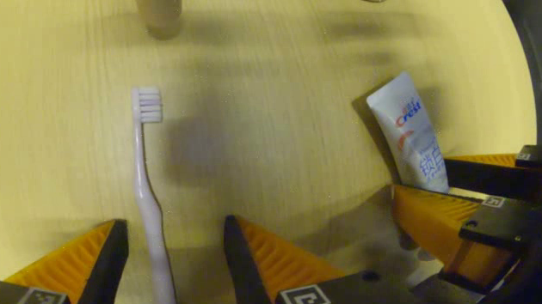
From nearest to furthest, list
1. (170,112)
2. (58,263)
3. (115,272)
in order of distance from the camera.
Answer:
(58,263) → (115,272) → (170,112)

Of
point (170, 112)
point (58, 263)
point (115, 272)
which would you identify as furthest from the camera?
point (170, 112)

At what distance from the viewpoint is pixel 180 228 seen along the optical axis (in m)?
0.136

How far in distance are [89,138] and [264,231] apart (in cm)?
10.4

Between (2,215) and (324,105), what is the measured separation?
8.10 inches

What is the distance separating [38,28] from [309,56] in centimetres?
16.7

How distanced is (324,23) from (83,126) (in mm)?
165

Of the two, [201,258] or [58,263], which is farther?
[201,258]

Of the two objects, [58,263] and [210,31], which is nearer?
[58,263]

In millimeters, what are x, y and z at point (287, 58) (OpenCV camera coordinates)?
(12, -60, 154)

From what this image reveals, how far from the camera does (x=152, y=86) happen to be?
0.127m

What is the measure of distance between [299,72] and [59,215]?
0.164 metres

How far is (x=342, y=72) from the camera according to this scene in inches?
6.61

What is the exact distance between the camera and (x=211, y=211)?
0.141 metres

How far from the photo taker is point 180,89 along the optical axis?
133mm

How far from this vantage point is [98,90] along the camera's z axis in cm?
11.7

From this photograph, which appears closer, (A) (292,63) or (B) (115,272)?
(B) (115,272)

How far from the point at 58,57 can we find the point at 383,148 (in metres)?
0.212

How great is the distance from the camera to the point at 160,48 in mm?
128

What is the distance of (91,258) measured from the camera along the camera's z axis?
9.0 cm

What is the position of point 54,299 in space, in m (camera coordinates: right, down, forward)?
(-0.057, 0.058, 0.055)

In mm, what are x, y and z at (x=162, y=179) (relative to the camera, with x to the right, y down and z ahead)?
(-54, 17, 131)

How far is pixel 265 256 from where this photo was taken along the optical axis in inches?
4.42
